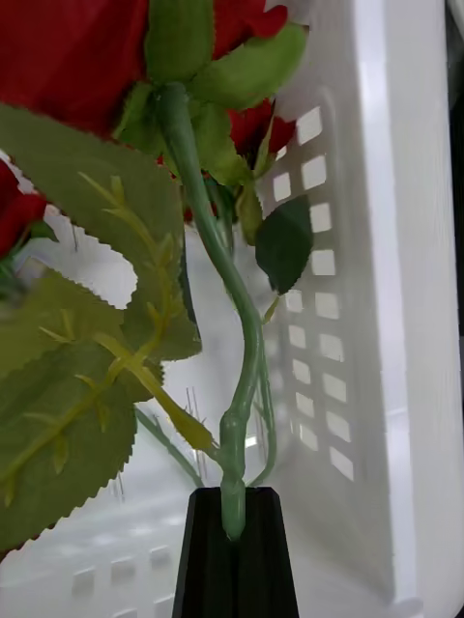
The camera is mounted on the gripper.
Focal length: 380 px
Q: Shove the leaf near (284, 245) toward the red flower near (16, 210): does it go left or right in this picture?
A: left
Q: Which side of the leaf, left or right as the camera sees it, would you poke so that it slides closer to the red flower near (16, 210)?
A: right
